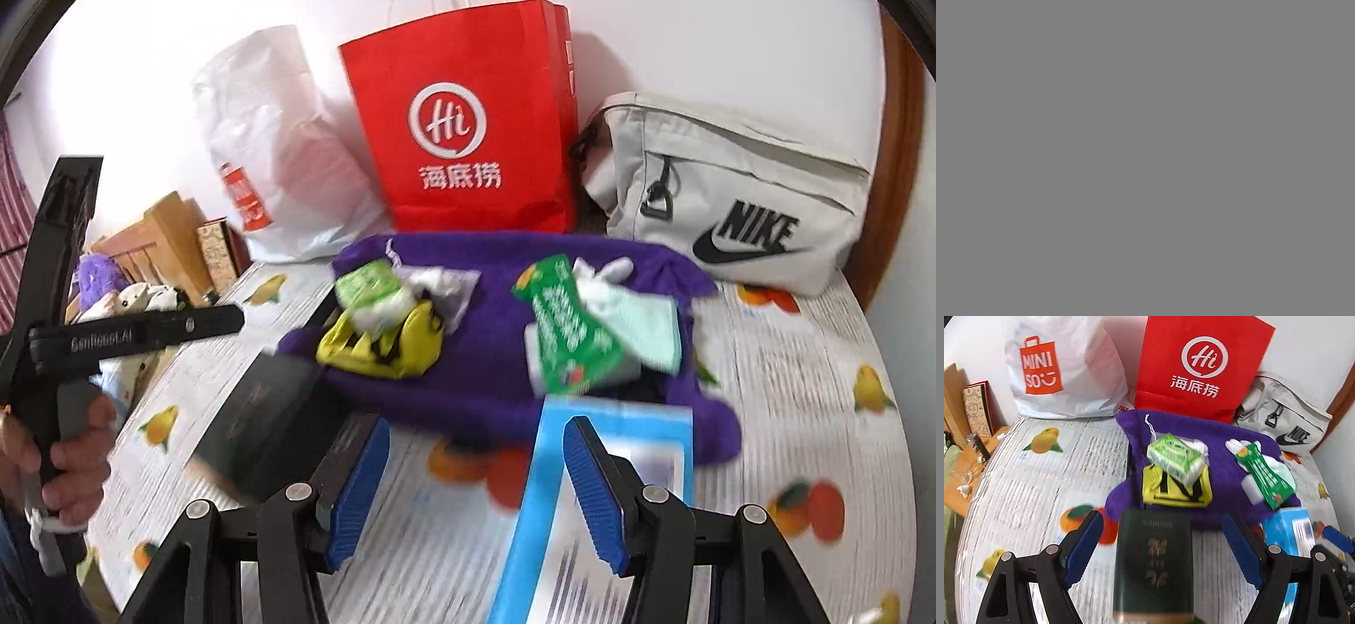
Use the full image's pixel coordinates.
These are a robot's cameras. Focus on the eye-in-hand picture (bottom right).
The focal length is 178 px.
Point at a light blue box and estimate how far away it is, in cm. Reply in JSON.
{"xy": [1290, 532], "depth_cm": 20.8}
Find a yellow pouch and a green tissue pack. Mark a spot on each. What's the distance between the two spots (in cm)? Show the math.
Yellow pouch: pixel (1176, 493), depth ≈ 25.1 cm
Green tissue pack: pixel (1175, 459), depth ≈ 23.5 cm
Offset in the image plane ≈ 4.7 cm
Depth offset = 25.1 - 23.5 = 1.6 cm
Straight-line distance = sqrt(offset in the image plane^2 + depth offset^2) = sqrt(4.7^2 + 1.6^2) = 5.0 cm
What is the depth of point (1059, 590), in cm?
4.6
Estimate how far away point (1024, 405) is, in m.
0.270
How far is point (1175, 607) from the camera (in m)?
0.128
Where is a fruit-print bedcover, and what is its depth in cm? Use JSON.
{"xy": [1036, 473], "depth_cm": 23.6}
